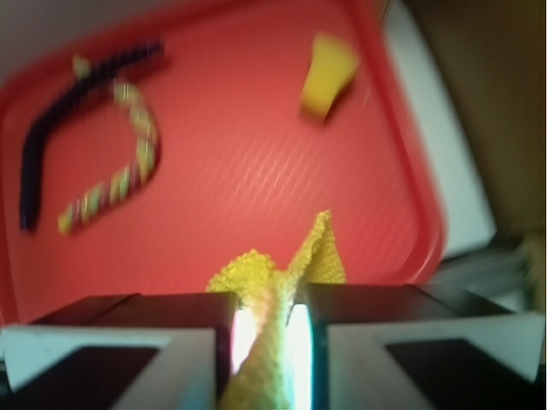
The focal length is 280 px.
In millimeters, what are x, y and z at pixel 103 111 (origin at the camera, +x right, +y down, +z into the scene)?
(-164, -103, 288)

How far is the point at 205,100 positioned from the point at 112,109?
10.1 cm

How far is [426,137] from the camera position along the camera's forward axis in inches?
10.31

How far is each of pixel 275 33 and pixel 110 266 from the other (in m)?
0.285

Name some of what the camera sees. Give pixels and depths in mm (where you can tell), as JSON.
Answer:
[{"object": "orange tray", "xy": [257, 171], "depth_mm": 266}, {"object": "yellow cloth", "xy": [295, 264]}]

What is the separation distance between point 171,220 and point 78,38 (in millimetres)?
238

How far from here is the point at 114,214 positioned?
0.900 ft

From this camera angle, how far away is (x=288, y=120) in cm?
26.9

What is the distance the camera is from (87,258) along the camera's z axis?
273mm

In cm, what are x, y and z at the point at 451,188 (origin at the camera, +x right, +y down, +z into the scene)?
(18.0, -1.9, 25.5)

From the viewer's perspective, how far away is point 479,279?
244 mm

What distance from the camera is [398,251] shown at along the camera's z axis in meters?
0.248

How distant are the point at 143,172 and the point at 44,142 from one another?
134 mm

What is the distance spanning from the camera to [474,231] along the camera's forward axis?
24.9 cm

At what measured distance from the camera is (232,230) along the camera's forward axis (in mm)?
262
